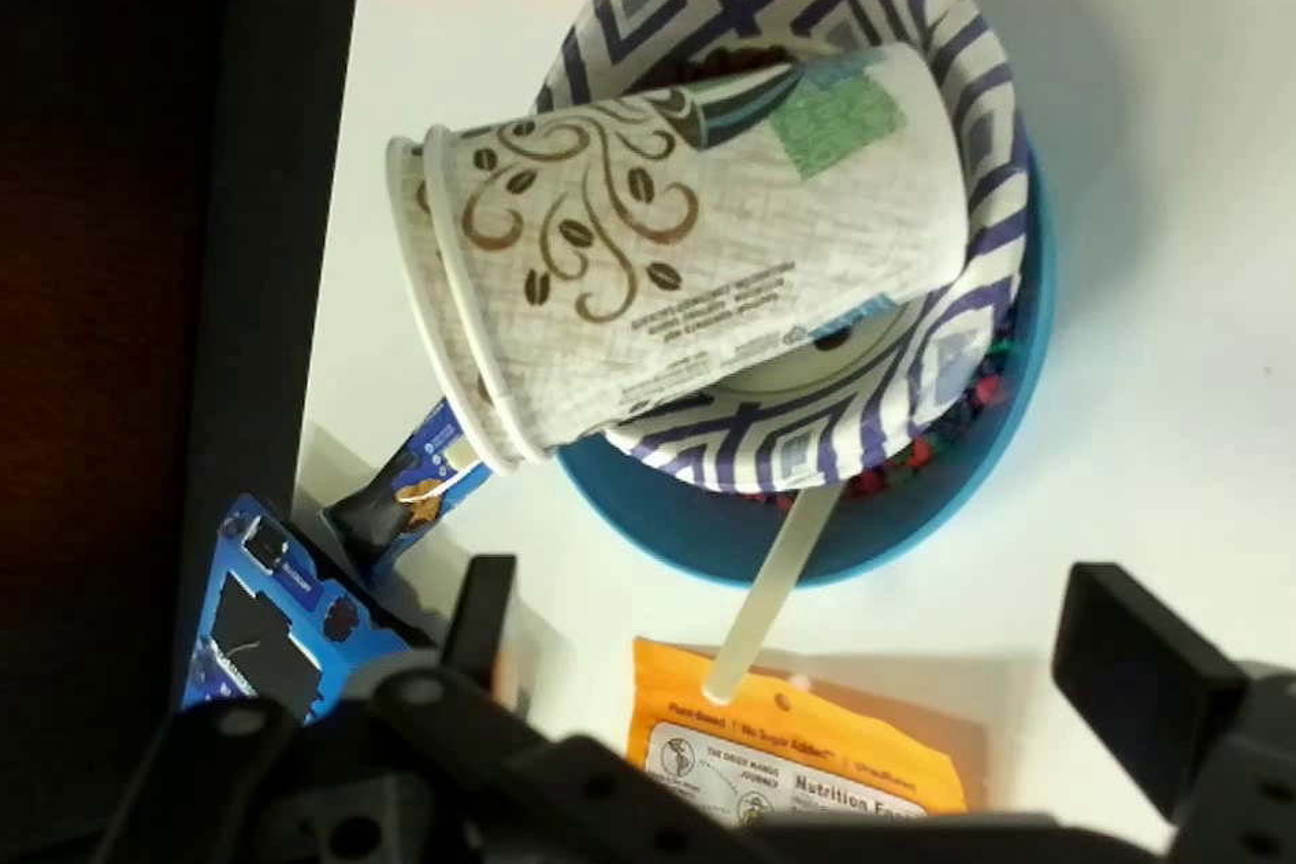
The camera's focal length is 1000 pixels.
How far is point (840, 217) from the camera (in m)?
0.230
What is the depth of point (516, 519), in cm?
46.0
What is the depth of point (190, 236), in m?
1.031
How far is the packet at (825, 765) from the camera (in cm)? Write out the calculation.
True size ~ 14.0 cm
Opposite edges: (632, 718), (971, 801)
Size in pixels = sqrt((971 - 632)**2 + (801 - 718)**2) = 349 px
Distance = focal length * true size / size in pixels = 1000 * 14.0 / 349 = 40.1 cm
